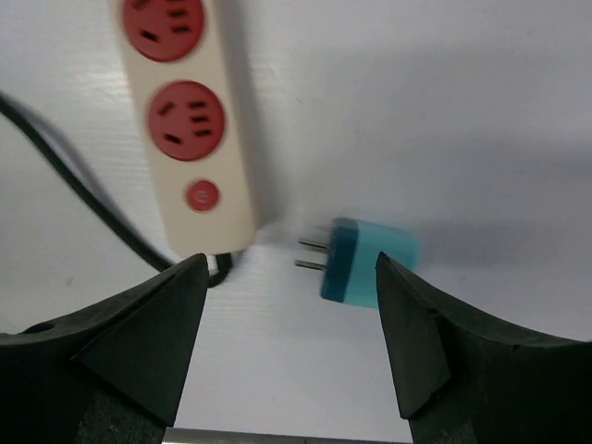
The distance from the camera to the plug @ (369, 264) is 0.185 metres.
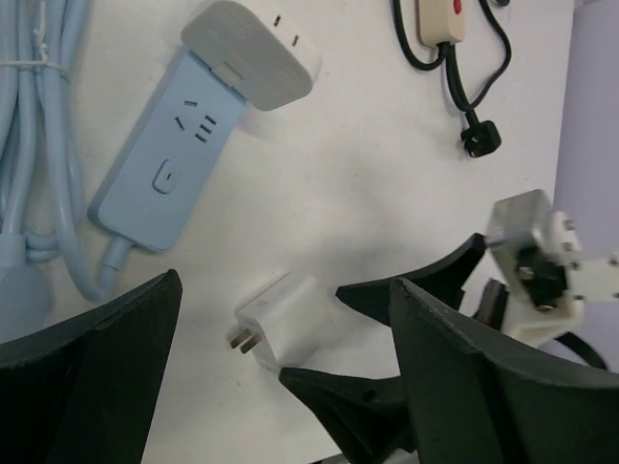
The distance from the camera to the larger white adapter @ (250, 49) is 0.204 metres.
